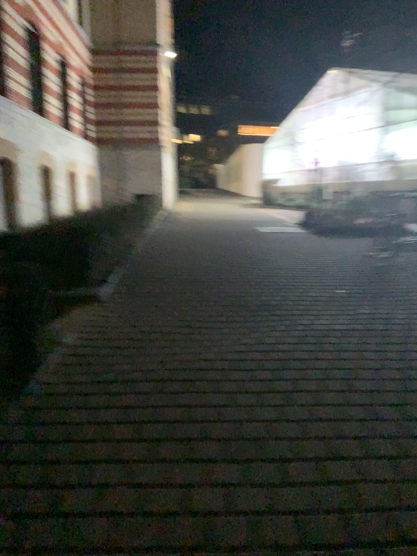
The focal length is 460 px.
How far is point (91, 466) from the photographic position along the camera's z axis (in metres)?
2.38

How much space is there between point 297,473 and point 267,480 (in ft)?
0.56

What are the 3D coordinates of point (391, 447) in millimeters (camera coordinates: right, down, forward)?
(1030, 986, 2600)

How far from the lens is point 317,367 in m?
3.69

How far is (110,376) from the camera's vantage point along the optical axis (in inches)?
138

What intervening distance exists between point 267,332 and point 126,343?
54.0 inches

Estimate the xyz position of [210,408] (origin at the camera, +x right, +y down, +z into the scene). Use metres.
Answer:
(0.02, 0.89, 3.02)

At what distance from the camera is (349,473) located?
2.36 metres

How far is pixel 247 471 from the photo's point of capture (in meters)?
2.37

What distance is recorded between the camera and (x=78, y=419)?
112 inches

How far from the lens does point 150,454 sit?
2.50 m

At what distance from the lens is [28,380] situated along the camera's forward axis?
11.1 feet

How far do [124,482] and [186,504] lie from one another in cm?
35

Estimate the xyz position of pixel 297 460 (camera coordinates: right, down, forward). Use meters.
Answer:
(0.48, 1.00, 2.46)

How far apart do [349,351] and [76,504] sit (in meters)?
2.68

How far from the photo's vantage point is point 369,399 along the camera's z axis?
124 inches
